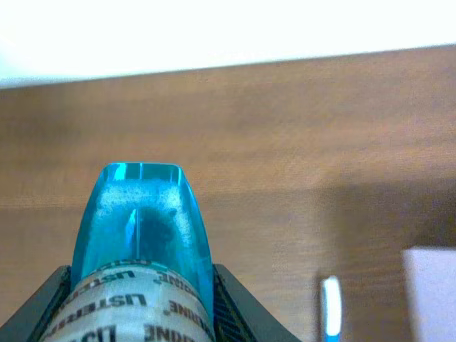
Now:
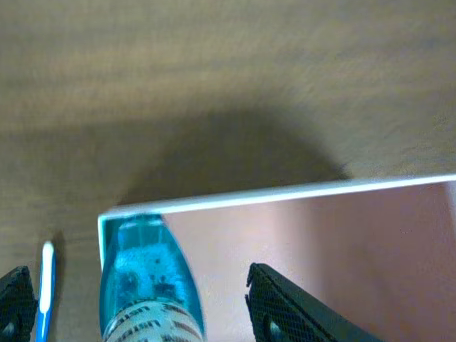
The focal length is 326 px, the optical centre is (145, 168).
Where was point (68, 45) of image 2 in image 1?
[321, 123]
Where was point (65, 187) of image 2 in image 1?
[330, 233]
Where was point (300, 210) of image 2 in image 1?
out of view
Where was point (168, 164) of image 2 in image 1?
[414, 217]
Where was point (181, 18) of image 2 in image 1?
[410, 103]
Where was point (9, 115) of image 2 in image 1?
[280, 175]
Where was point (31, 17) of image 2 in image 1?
[290, 101]
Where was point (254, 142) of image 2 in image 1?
out of view
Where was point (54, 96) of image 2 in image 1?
[314, 162]
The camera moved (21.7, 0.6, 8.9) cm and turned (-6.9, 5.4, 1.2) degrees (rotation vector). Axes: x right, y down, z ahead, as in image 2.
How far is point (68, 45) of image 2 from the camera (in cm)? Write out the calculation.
In image 1: (321, 123)
Lens distortion: small
Corrected for the turn = (321, 123) rotated by (6.9, -5.4, -1.2) degrees = (285, 82)
Parallax in x = 285 − 68 = 217 px
Pixels from centre = 285 − 145 = 140 px
Depth = (focal length × move right − pixels from centre × move ahead) / parallax = (326 × 21.7 − 140 × 8.9) / 217 = (7074.2 − 1246) / 217 = 5828.2 / 217 = 26.9 cm
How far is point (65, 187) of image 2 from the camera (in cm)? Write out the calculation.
In image 1: (330, 233)
Lens distortion: small
Corrected for the turn = (330, 233) rotated by (6.9, -5.4, -1.2) degrees = (290, 188)
Parallax in x = 290 − 65 = 225 px
Pixels from centre = 290 − 145 = 145 px
Depth = (focal length × move right − pixels from centre × move ahead) / parallax = (326 × 21.7 − 145 × 8.9) / 225 = (7074.2 − 1290.5) / 225 = 5783.7 / 225 = 25.7 cm
